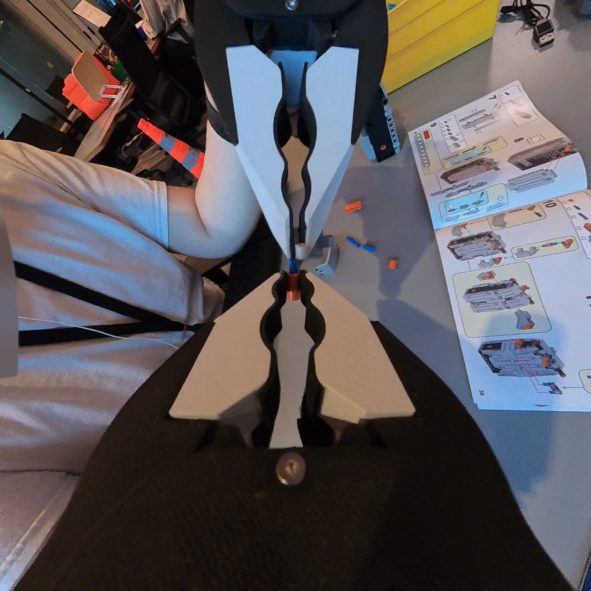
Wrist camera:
1. distance camera the seated person located at (80, 223)
Report lengths in cm. Return JSON.
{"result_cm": 30.5}
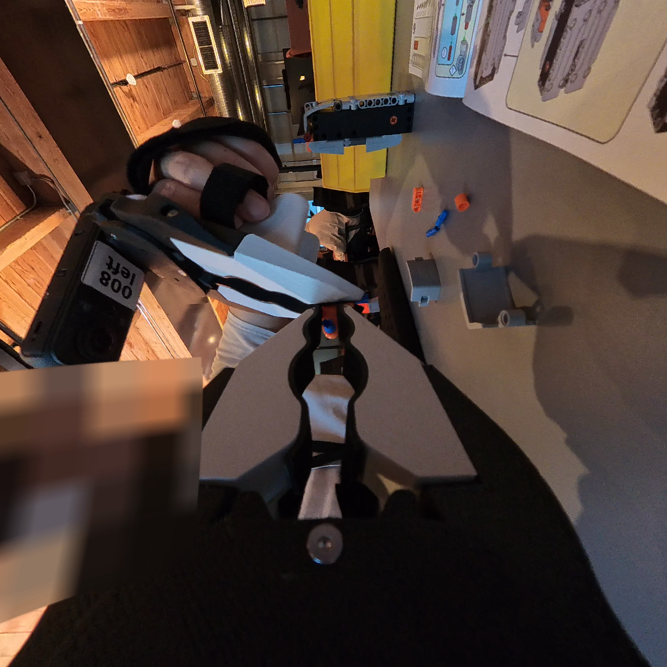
2. distance camera the black-and-grey assembly located at (360, 125)
Report lengths in cm. Return JSON.
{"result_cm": 31.3}
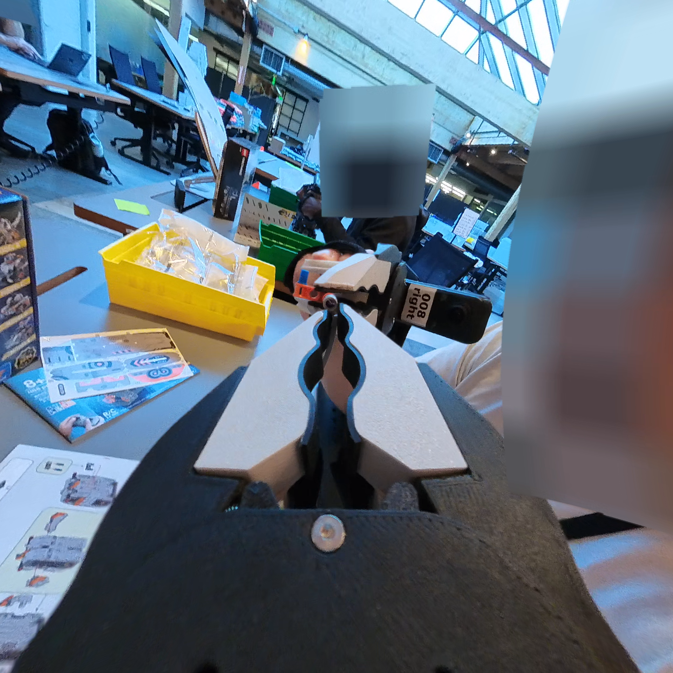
3. distance camera the sticker sheet located at (113, 360)
Report lengths in cm. Return JSON.
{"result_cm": 43.0}
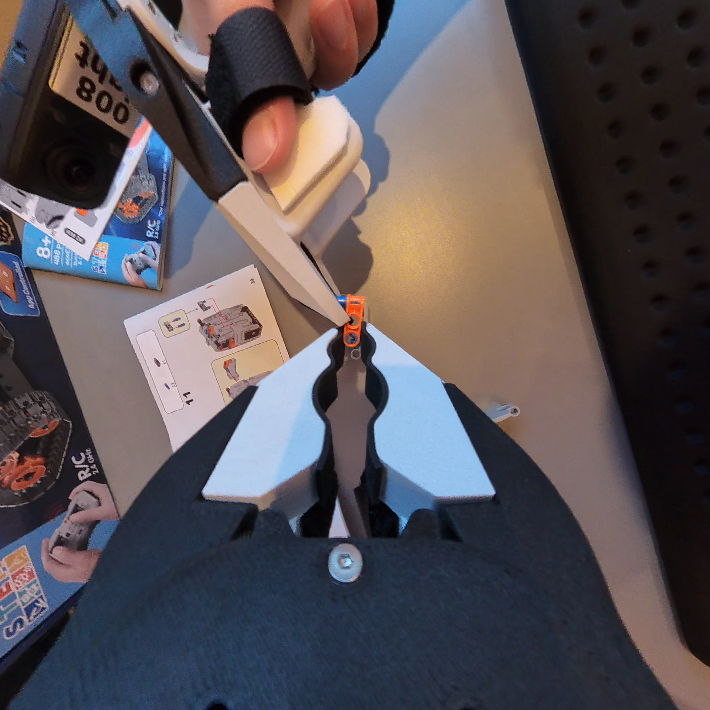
4. distance camera the spot at pixel (414, 395)
Report lengths in cm. Return JSON.
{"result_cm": 9.1}
